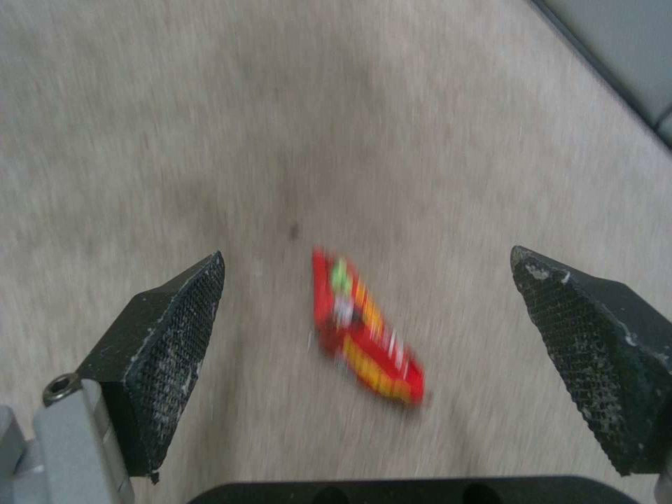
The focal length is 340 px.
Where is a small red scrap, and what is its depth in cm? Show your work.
Pixel: (355, 334)
Edge pixels: (328, 353), (381, 316)
Size in the image = sqrt((381 - 328)^2 + (353 - 316)^2) = 65 px
Real size: about 3.5 cm
Depth = focal length * real size / size in the image = 340 * 3.5 / 65 = 18.3 cm
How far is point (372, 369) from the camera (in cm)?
18.9
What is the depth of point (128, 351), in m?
0.076
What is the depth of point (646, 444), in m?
0.075
